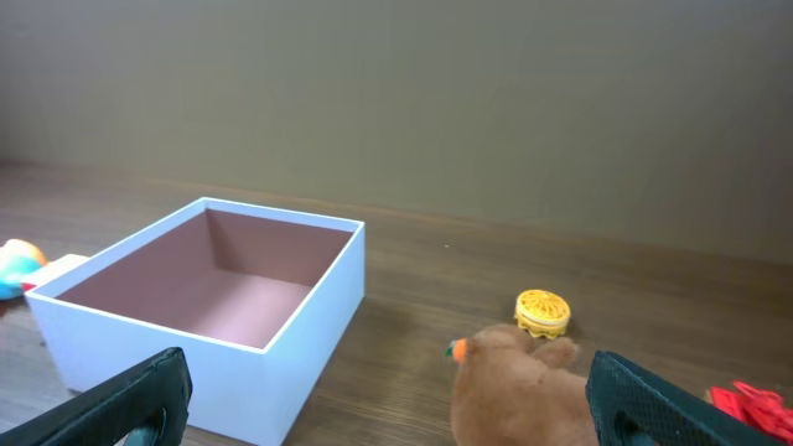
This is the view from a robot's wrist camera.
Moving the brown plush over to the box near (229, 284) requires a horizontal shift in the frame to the left.
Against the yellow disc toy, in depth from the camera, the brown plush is closer.
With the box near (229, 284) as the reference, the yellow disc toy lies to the right in the picture.
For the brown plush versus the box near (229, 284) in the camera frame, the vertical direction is down.
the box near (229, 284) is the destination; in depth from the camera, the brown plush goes farther
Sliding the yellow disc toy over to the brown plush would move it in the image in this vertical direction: down.
